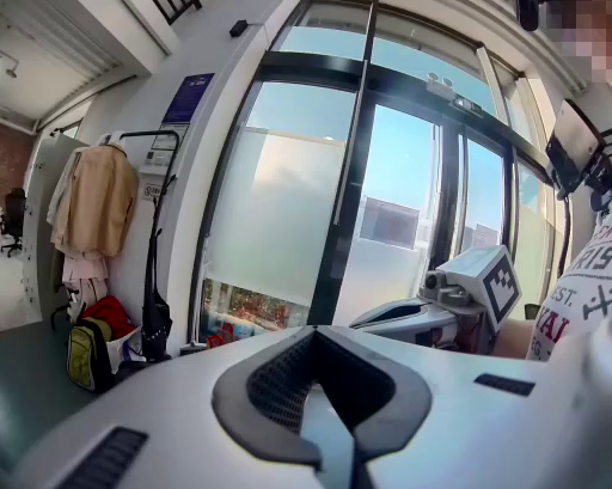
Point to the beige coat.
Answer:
(97, 203)

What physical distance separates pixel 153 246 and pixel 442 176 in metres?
2.035

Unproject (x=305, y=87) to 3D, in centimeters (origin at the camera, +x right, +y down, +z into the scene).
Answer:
(-1.8, -143.6, 133.8)

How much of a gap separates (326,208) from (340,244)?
291 mm

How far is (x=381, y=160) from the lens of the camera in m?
1.251

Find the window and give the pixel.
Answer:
(288, 197)

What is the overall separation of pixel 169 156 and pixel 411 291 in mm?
2015

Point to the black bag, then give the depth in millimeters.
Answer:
(155, 323), 726 millimeters

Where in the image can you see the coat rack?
[153, 134]

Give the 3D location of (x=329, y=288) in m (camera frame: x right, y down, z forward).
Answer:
(0.166, 0.319, 1.269)

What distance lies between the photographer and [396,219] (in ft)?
4.091

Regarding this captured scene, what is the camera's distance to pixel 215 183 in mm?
1262

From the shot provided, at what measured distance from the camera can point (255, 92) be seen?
131.3 centimetres

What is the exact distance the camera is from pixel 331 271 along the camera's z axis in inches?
49.73

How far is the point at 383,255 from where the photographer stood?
49.34 inches

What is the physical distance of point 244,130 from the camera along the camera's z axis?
135.6 centimetres

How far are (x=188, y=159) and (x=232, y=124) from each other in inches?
19.95

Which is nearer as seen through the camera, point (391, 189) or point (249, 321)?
point (391, 189)

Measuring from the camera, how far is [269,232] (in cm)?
134.6
